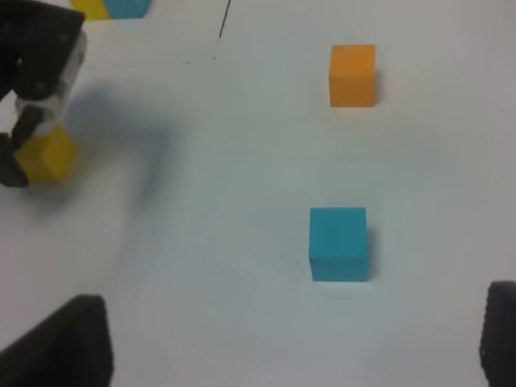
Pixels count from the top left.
Query: Measure the sideways offset of the yellow block at (47, 154) from the jaws. Reply in plain English.
Result: 185 mm to the left, more or less.
